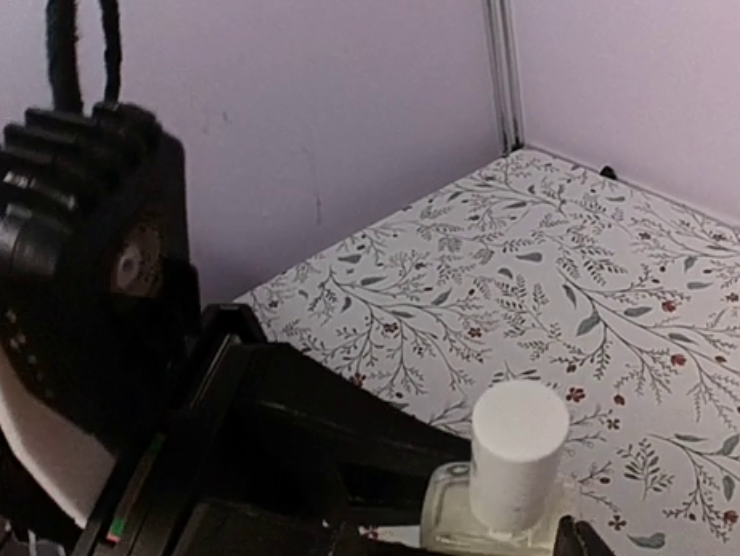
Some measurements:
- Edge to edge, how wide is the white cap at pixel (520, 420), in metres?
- Somewhere near 0.014 m.
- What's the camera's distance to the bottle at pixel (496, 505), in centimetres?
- It's 9.0 cm away.
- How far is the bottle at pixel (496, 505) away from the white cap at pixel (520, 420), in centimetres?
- I get 2.0 cm.
